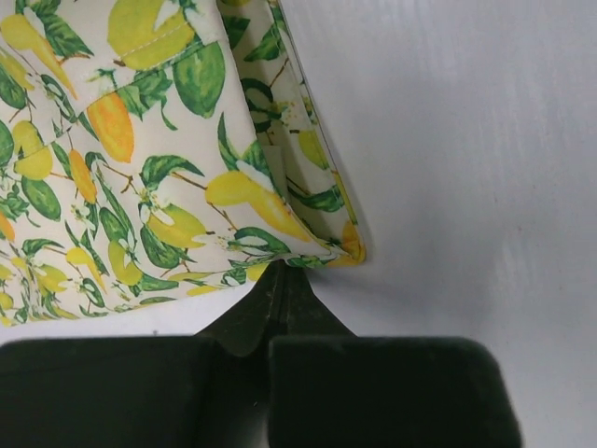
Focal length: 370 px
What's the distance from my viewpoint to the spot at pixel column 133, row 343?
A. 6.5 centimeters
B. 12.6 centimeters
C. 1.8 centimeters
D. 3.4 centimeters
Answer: D.
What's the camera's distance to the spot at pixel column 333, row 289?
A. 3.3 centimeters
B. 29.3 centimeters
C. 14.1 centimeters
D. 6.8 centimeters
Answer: C.
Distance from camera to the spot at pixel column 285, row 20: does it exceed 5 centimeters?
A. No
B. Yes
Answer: B.
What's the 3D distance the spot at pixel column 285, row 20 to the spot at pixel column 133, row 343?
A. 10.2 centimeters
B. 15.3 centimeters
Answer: A.
